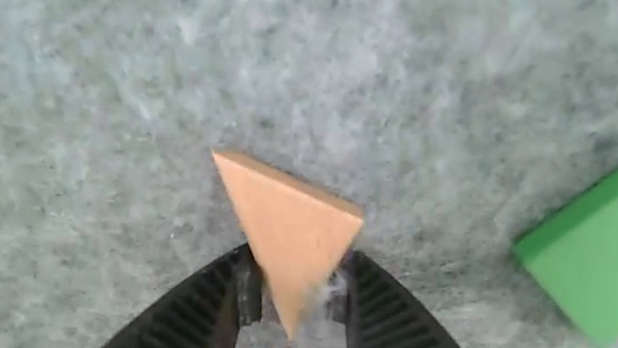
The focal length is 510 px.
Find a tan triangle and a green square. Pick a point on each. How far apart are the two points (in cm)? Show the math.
Tan triangle: pixel (289, 226), depth ~ 10.8 cm
Green square: pixel (596, 249), depth ~ 11.5 cm
Offset across the image ~ 6.9 cm
Depth offset = 11.5 - 10.8 = 0.7 cm
Straight-line distance = sqrt(offset across the image**2 + depth offset**2) = sqrt(6.9**2 + 0.7**2) = 6.9 cm
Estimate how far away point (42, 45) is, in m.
0.099
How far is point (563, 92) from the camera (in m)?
0.105
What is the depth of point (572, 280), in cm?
11.8
